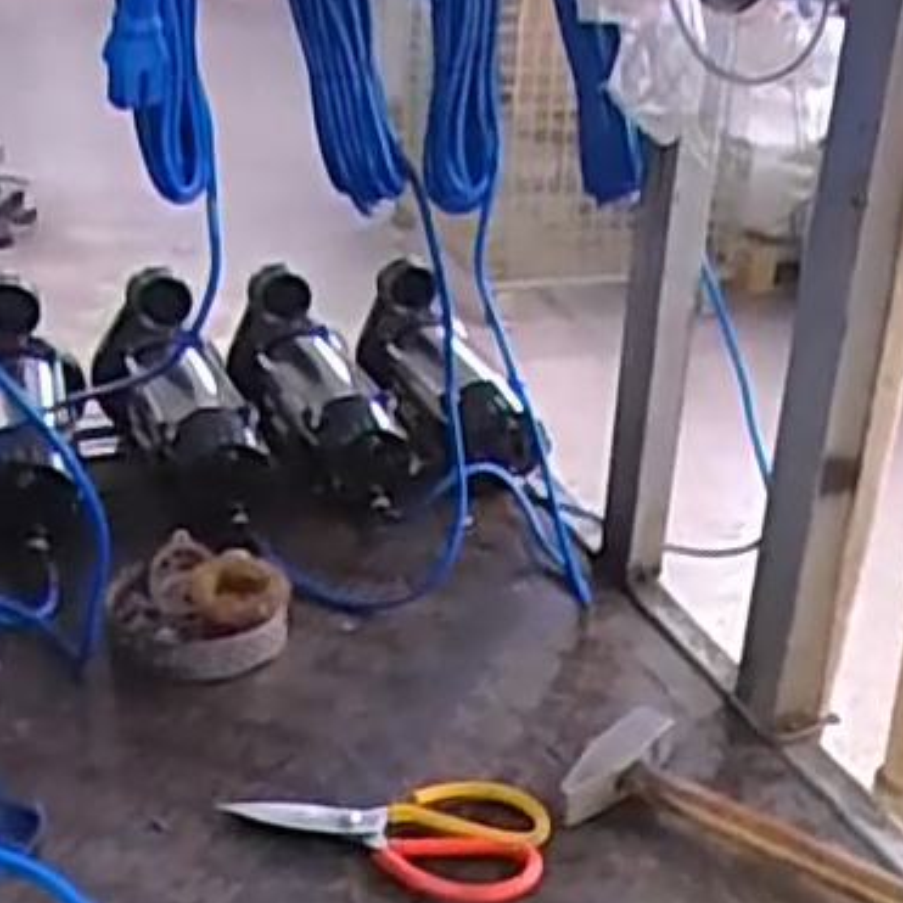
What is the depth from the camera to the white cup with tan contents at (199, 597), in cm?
114.7
